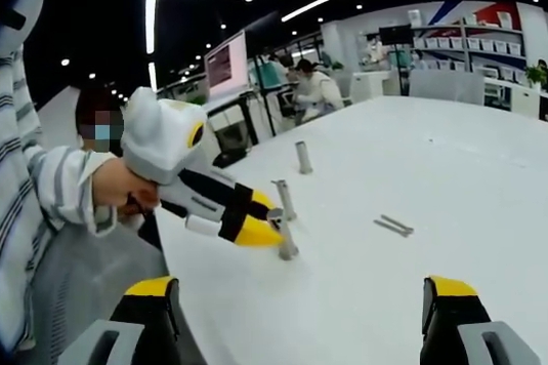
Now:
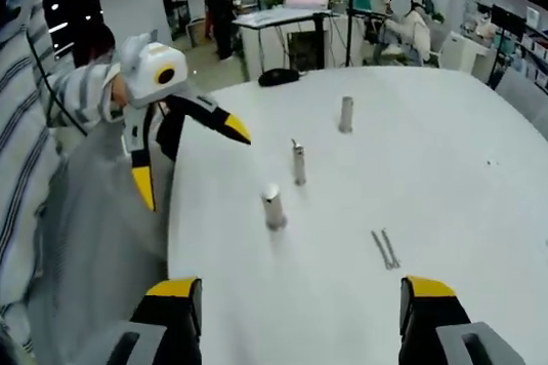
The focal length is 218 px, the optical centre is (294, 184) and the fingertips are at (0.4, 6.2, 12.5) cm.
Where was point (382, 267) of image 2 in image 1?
[397, 238]
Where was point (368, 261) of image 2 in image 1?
[382, 241]
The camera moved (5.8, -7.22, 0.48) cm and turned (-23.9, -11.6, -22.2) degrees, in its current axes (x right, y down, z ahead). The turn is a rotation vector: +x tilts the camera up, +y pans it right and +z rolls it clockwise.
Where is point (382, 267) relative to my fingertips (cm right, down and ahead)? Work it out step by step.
In image 1: (397, 238)
Lens distortion: significant, but it mostly cancels in the depth
With the camera's turn undone = (397, 238) rotated by (23.9, 11.6, 22.2) degrees = (436, 195)
Parallax in y = 195 - 267 = -72 px
Pixels from centre = 195 - 184 = 11 px
Depth = (focal length * move down - pixels from centre * move ahead) / parallax = (218 * (-7.22) - 11 * 0.48) / (-72) = (-1573.96 - 5.28) / (-72) = -1579.24 / (-72) = 21.9 cm
Right of the camera ≈ 9.9 cm
Down from the camera ≈ 9.4 cm
Offset = (right, down, depth) - fingertips = (9.9, 9.4, 21.9) - (0.4, 6.2, 12.5) = (9.5, 3.2, 9.4) cm
Is that point where the fingertips would close? no
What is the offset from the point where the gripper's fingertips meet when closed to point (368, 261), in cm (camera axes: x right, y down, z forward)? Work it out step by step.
In image 1: (382, 241)
Lens distortion: small
With the camera's turn undone = (382, 241) rotated by (23.9, 11.6, 22.2) degrees = (419, 191)
Parallax in y = 191 - 261 = -70 px
Pixels from centre = 191 - 184 = 7 px
Depth = (focal length * move down - pixels from centre * move ahead) / parallax = (218 * (-7.22) - 7 * 0.48) / (-70) = (-1573.96 - 3.36) / (-70) = -1577.32 / (-70) = 22.5 cm
Right of the camera ≈ 8.3 cm
Down from the camera ≈ 8.7 cm
Offset = (right, down, depth) - fingertips = (8.3, 8.7, 22.5) - (0.4, 6.2, 12.5) = (7.9, 2.5, 10.0) cm
Is that point where the fingertips would close? no
